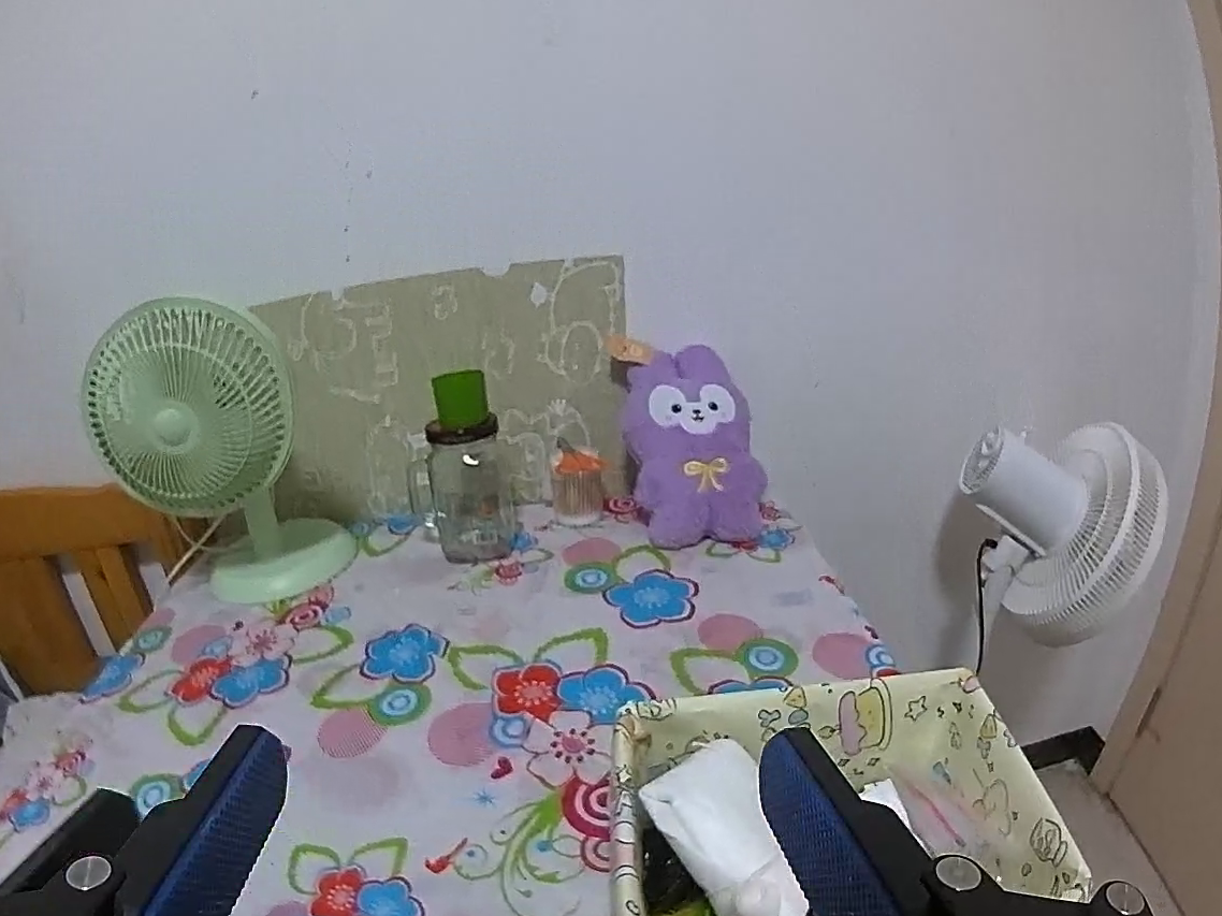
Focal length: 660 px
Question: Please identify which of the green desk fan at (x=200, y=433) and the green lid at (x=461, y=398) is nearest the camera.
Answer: The green desk fan is nearer the lens.

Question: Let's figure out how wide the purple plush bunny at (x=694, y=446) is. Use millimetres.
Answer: Close to 128 mm.

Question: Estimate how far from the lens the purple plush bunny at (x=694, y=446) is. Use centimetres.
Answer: That's 63.5 cm.

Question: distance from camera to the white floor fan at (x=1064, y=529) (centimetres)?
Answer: About 57.6 cm.

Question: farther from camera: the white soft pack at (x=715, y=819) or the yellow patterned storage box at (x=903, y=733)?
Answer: The yellow patterned storage box is farther.

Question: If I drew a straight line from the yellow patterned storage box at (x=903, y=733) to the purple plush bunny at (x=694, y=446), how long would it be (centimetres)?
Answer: About 39.2 cm, straight-line.

